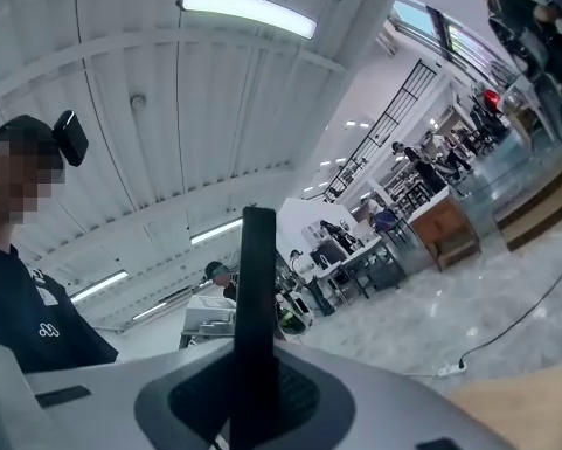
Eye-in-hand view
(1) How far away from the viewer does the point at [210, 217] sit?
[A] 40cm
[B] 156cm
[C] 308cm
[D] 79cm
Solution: [C] 308cm
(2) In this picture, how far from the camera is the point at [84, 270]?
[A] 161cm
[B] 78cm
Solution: [A] 161cm
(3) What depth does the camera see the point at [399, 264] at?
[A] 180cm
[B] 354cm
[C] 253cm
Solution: [C] 253cm
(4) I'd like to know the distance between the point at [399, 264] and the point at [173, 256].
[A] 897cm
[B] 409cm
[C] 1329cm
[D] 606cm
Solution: [B] 409cm
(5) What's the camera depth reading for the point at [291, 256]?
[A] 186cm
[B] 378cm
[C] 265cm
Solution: [B] 378cm
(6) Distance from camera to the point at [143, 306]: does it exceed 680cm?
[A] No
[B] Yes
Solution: [A] No
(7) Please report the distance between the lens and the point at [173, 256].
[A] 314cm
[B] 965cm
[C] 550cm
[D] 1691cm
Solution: [A] 314cm
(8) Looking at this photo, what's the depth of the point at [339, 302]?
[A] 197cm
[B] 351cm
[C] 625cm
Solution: [B] 351cm
